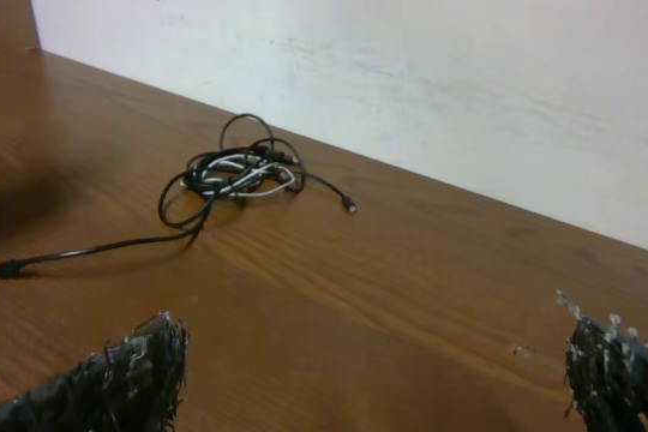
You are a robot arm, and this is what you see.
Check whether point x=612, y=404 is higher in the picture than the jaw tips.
No.
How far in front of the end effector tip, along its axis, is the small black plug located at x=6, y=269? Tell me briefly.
Approx. 19.0 cm.
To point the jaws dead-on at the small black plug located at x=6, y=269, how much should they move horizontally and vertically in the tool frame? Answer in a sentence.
You'd move 29.1 cm left and 9.8 cm down.
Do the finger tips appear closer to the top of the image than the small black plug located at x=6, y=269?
No.
